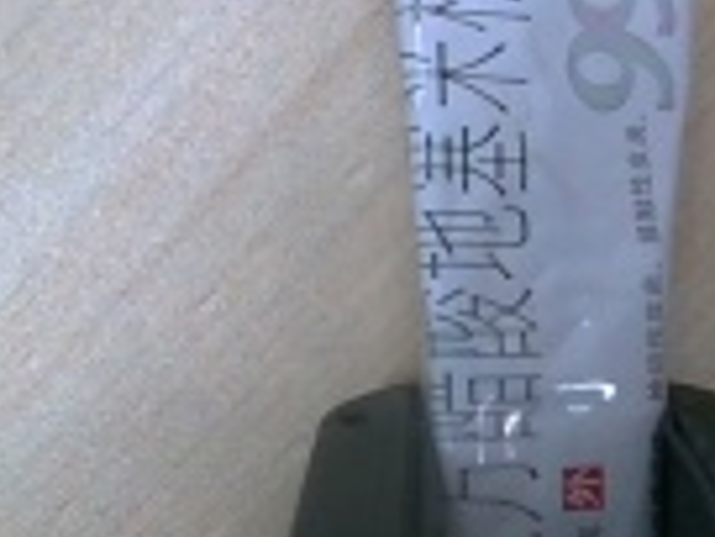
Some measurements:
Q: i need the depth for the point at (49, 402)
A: 4.2 inches.
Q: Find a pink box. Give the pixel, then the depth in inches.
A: Not in this picture.
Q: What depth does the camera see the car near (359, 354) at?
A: Not in this picture.
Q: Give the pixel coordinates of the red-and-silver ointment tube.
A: (528, 276)
